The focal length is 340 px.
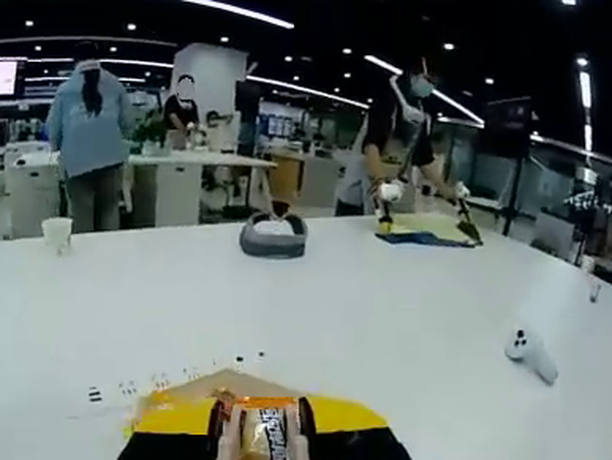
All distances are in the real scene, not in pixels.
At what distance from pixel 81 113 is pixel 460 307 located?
2.06 metres

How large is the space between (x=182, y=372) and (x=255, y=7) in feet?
13.81

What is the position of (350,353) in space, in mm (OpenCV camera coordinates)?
(71, 183, 477)

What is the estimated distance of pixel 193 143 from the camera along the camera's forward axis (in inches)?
142.57

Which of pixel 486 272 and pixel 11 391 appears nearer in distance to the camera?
pixel 11 391

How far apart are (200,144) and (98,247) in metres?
3.25

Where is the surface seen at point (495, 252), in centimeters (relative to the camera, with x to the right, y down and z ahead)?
(80.1, 8.3, 123.7)

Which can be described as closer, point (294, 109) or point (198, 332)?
point (198, 332)

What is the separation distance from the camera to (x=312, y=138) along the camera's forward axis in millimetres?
5505

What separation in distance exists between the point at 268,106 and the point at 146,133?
121.32 inches

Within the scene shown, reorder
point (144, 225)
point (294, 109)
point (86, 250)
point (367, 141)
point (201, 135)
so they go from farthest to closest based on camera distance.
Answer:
point (294, 109)
point (201, 135)
point (144, 225)
point (367, 141)
point (86, 250)

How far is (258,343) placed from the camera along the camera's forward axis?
1.517 feet

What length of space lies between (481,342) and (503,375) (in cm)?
10.4

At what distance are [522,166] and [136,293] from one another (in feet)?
6.58

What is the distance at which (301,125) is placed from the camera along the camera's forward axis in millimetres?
5484

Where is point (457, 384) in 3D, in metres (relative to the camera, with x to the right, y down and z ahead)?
(0.236, 0.224, 0.425)

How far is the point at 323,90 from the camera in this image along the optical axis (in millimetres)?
5440

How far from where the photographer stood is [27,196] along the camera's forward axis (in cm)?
175.3

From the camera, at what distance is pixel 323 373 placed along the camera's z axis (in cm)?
42.3

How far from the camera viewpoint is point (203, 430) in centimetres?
7.7

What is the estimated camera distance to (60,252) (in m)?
0.58

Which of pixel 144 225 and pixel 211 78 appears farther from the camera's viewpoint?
pixel 211 78

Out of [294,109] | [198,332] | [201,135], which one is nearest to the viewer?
[198,332]
